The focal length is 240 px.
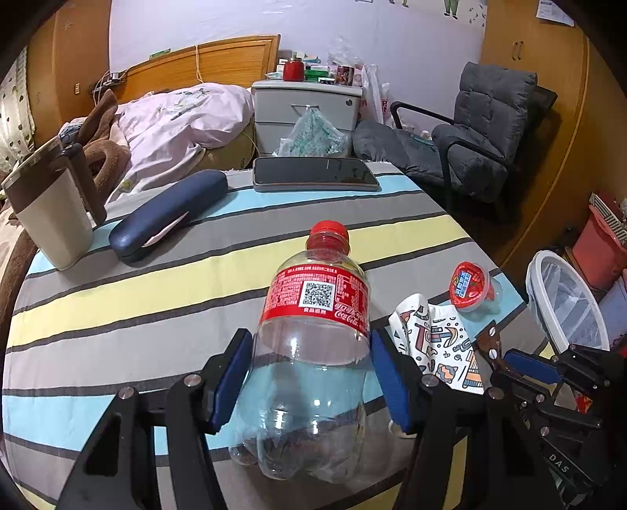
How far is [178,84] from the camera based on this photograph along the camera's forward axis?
35.82 inches

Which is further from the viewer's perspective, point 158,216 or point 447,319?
point 158,216

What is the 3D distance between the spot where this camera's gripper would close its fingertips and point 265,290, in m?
0.061

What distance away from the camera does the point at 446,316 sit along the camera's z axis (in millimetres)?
141

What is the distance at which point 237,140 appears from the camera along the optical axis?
0.750 metres

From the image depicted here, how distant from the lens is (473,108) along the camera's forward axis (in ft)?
1.660

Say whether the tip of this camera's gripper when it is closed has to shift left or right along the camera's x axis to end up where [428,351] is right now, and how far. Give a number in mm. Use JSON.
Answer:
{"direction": "right", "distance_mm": 62}

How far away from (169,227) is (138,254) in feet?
0.131

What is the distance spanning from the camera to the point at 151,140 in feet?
1.668

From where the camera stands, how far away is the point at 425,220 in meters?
0.257

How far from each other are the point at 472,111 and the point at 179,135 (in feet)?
2.943

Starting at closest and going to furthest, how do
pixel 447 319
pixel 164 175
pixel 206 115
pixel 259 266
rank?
pixel 447 319
pixel 259 266
pixel 164 175
pixel 206 115

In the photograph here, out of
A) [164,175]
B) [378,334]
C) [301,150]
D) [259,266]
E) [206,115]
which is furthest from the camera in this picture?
[301,150]

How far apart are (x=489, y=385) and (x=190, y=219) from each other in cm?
30.7

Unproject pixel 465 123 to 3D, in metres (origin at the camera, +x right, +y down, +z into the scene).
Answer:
(0.534, -0.506, 0.587)

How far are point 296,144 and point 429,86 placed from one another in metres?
0.821

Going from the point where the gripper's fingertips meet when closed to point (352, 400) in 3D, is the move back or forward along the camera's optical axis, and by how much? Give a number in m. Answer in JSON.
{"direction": "back", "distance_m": 0.041}

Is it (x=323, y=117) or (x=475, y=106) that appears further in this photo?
(x=323, y=117)

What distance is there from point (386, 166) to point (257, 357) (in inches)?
13.64

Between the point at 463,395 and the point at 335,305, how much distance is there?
0.219 ft

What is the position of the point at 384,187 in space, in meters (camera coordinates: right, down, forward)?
(0.100, -0.112, 0.301)

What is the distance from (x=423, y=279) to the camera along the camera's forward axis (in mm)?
196

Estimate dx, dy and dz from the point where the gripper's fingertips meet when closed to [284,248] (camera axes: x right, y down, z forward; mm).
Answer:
(-22, -54, 77)

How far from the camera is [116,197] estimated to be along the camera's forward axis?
13.90 inches

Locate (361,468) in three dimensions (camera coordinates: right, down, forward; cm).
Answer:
(2.9, 11.1, 10.0)

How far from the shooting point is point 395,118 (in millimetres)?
771

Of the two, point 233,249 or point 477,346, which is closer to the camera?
point 477,346
